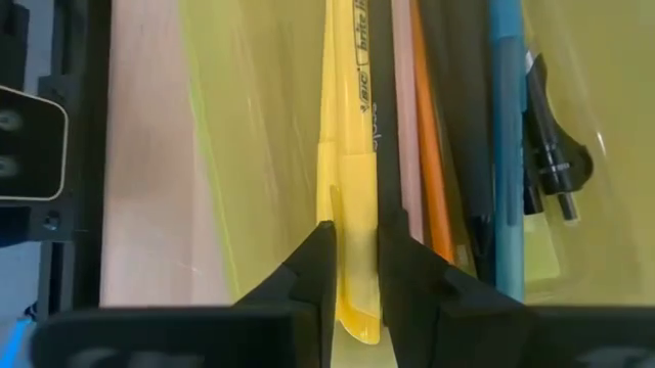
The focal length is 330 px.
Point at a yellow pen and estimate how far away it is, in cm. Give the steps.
Position in the image: (346, 153)
Endpoints: (316, 173), (375, 171)
Apparent size = sqrt((375 - 316)^2 + (173 - 171)^2) = 59 px
True size ≈ 2.1 cm
Depth = focal length * true size / apparent size = 330 * 2.1 / 59 = 11.7 cm
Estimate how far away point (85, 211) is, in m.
0.15
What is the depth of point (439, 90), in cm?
11.5
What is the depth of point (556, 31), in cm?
11.8
